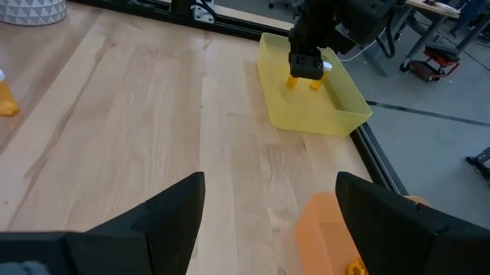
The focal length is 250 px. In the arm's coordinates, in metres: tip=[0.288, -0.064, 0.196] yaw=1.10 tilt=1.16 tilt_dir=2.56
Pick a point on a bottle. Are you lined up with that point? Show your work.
Bottle: pixel (9, 107)
Spot straight below the gripper: below the image
Gap right in the image ≈ -0.285 m
Gap up in the image ≈ 0.192 m
Image right, in the arm's axes = (cos(yaw), sin(yaw)) = (cos(1.10), sin(1.10)) = (0.454, 0.891)
Image up, in the arm's axes = (-sin(yaw), cos(yaw)) = (-0.891, 0.454)
Move = gap right · image right + gap up · image up = -0.285 · (0.454, 0.891) + 0.192 · (-0.891, 0.454) = (-0.300, -0.167) m
New position = tip + move = (0.288, -0.064) + (-0.300, -0.167) = (-0.012, -0.231) m
Length of the move = √((-0.300)² + (-0.167)²) = 0.343 m
Lined up (within 0.02 m)? 0.343 ≥ 0.02, so no
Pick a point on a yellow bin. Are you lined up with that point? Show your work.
Yellow bin: pixel (329, 111)
Spot straight below the gripper: below the image
Gap right in the image ≈ 0.174 m
Gap up in the image ≈ 0.276 m
Image right, in the arm's axes = (cos(yaw), sin(yaw)) = (cos(1.10), sin(1.10)) = (0.454, 0.891)
Image up, in the arm's axes = (-sin(yaw), cos(yaw)) = (-0.891, 0.454)
Move = gap right · image right + gap up · image up = 0.174 · (0.454, 0.891) + 0.276 · (-0.891, 0.454) = (-0.167, 0.280) m
New position = tip + move = (0.288, -0.064) + (-0.167, 0.280) = (0.121, 0.216) m
Length of the move = √((-0.167)² + 0.280²) = 0.326 m
Lined up (within 0.02 m)? 0.326 ≥ 0.02, so no
